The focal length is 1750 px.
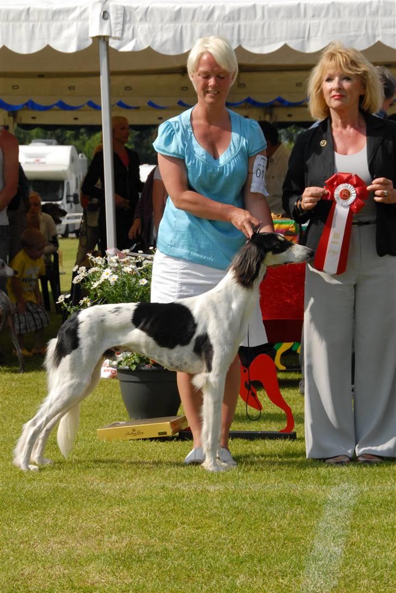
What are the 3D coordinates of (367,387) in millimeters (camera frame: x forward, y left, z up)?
(9570, -926, -498)

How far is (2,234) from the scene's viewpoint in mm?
16625

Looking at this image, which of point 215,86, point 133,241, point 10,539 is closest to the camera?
point 10,539

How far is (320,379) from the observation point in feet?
31.5

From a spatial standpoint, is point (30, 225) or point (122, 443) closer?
point (122, 443)

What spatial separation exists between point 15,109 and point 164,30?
12187 mm

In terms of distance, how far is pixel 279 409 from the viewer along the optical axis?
12812 mm

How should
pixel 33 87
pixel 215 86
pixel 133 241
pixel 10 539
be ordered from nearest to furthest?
pixel 10 539 < pixel 215 86 < pixel 133 241 < pixel 33 87

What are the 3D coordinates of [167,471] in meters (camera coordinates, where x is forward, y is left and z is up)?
(9.33, 0.16, -0.93)

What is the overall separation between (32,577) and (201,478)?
262 cm

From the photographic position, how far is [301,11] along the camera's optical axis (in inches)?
520

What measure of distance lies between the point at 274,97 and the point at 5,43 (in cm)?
1333

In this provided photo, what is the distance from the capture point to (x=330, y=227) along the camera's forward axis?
353 inches

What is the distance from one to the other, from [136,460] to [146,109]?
66.5 ft

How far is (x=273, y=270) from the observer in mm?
13094

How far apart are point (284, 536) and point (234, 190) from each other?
2.45m

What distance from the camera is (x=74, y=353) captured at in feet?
29.9

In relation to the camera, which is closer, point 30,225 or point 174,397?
point 174,397

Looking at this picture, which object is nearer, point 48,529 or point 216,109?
point 48,529

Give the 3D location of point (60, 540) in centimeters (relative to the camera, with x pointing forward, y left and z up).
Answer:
(719, 56, -100)

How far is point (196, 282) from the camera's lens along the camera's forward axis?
9.31m

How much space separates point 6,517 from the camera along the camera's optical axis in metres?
7.85

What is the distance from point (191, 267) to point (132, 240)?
1099 cm
